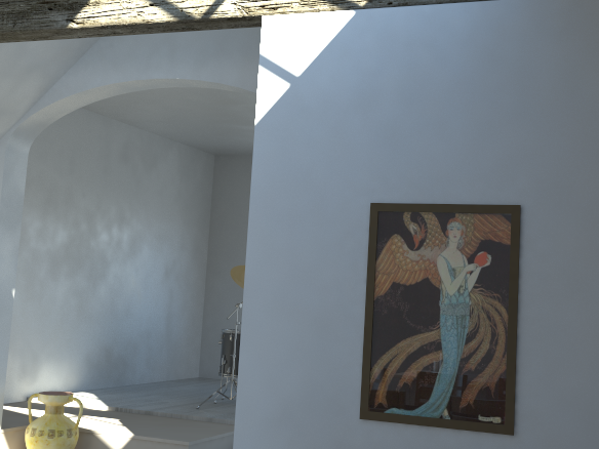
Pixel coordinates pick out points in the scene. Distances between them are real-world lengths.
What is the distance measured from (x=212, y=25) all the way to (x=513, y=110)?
181cm

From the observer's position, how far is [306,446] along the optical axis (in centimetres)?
451

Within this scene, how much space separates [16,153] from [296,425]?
3760mm

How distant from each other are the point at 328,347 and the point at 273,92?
53.3 inches

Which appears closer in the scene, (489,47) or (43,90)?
(489,47)

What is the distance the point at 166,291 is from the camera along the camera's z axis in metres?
11.2

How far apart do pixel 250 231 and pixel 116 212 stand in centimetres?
573

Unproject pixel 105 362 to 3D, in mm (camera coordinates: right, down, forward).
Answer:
(-2120, 1503, 10084)

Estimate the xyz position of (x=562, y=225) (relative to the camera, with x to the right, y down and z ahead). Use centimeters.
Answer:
(120, 0, 413)

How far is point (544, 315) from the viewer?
4126 mm

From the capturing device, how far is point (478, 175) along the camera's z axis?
169 inches

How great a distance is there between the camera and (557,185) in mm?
4157

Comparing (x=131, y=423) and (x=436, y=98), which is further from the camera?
(x=131, y=423)

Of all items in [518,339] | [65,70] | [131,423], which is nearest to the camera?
[518,339]

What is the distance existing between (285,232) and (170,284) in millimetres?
6843

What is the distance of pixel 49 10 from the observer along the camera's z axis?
17.8 feet

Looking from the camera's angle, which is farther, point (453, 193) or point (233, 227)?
point (233, 227)

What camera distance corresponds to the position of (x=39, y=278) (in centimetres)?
903

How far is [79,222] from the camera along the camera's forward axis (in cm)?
959

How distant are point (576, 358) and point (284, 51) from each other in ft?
6.98

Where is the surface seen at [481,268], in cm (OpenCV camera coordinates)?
(85, 20, 425)

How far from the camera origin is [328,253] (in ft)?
15.0

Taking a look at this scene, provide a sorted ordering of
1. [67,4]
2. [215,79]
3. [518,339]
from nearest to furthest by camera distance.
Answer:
[518,339] < [67,4] < [215,79]
